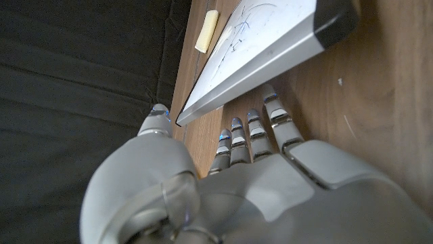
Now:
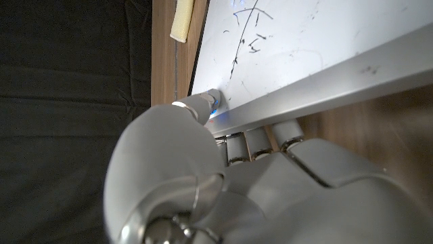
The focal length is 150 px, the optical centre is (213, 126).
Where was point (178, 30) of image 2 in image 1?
[201, 42]
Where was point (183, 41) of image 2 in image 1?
[204, 51]
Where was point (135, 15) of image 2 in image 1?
[172, 30]
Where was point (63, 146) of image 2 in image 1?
[95, 127]
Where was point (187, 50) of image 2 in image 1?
[205, 58]
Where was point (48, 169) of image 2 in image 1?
[80, 142]
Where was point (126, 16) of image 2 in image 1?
[164, 30]
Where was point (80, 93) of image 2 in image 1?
[116, 86]
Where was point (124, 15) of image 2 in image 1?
[163, 30]
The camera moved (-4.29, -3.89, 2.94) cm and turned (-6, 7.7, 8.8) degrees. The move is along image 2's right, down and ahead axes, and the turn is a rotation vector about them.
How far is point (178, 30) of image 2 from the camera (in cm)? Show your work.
In image 1: (201, 42)
Lens distortion: small, but non-square pixels can throw off triangulation
Depth by eye ≈ 40.0 cm
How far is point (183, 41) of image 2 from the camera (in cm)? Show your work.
In image 1: (204, 51)
Lens distortion: small, but non-square pixels can throw off triangulation
Depth by eye ≈ 39.7 cm
